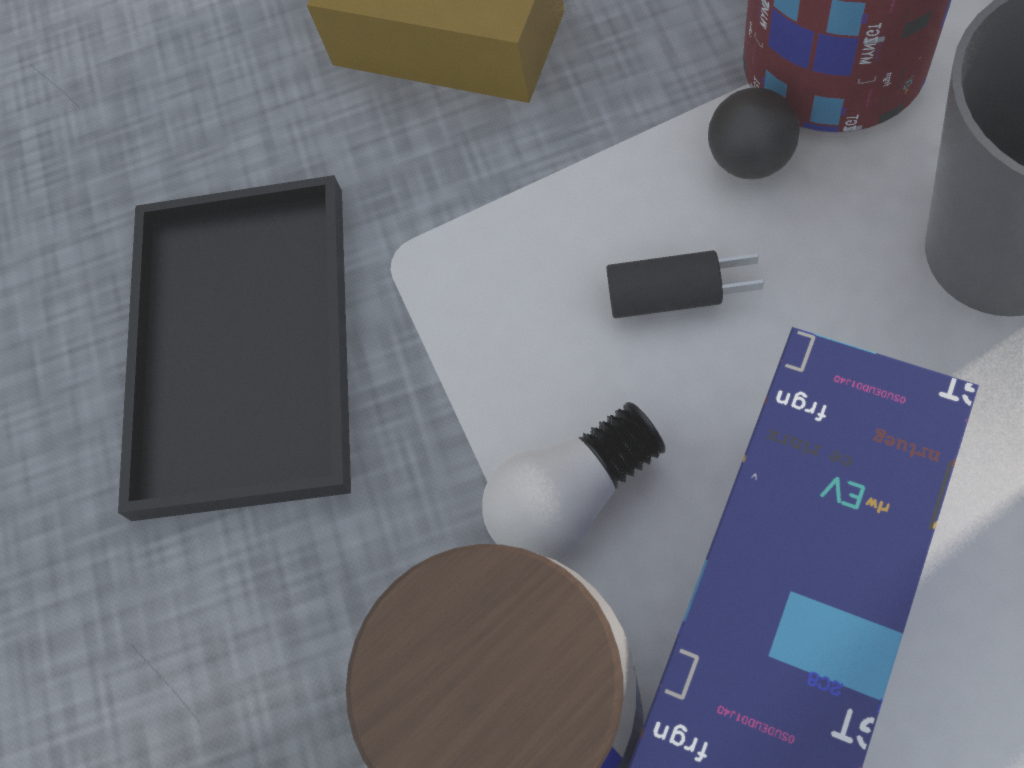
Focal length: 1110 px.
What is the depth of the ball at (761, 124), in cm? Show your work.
Real span ≈ 3.9 cm
Endpoints: (721, 165), (786, 100)
Span in the image = sqrt((786 - 721)^2 + (165 - 100)^2) = 92 px
Distance from the camera = focal length * real span / span in the image = 1110 * 3.9 / 92 = 47.1 cm
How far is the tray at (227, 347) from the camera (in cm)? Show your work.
Real span ≈ 10.1 cm
Endpoints: (127, 351), (346, 344)
Span in the image = sqrt((346 - 127)^2 + (351 - 344)^2) = 219 px
Distance from the camera = focal length * real span / span in the image = 1110 * 10.1 / 219 = 51.2 cm
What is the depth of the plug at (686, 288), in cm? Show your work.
Real span ≈ 2.3 cm
Endpoints: (682, 254), (689, 308)
Span in the image = sqrt((689 - 682)^2 + (308 - 254)^2) = 54 px
Distance from the camera = focal length * real span / span in the image = 1110 * 2.3 / 54 = 47.3 cm
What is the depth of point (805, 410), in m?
0.356
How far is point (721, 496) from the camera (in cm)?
45.2
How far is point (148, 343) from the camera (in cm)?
51.4
